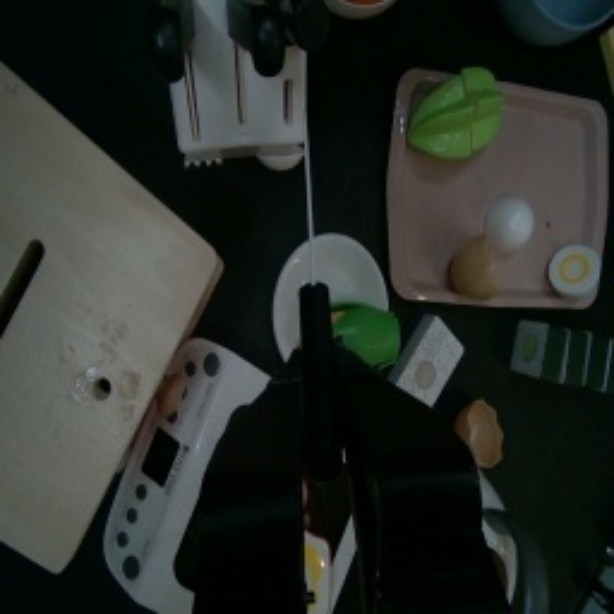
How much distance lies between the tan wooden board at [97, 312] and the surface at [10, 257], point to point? 43 mm.
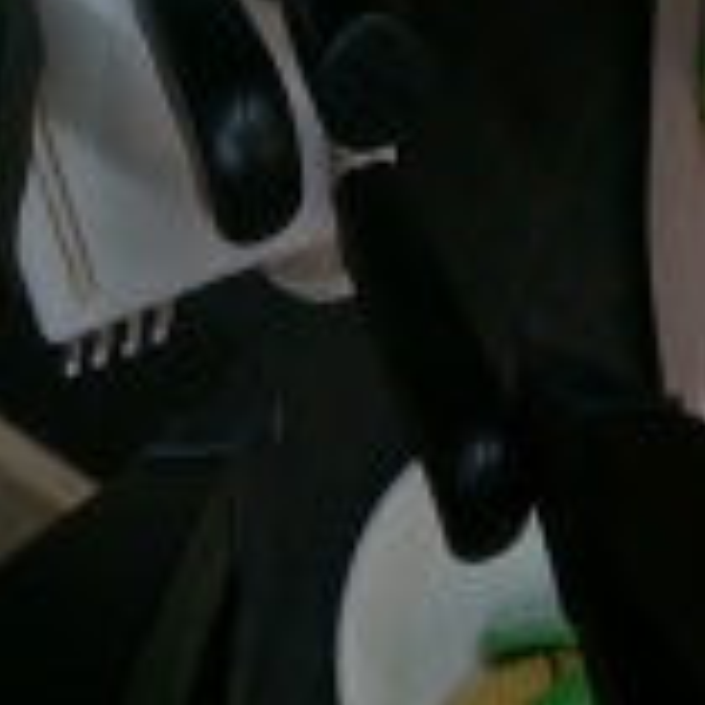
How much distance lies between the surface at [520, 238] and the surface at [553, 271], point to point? 13 mm.
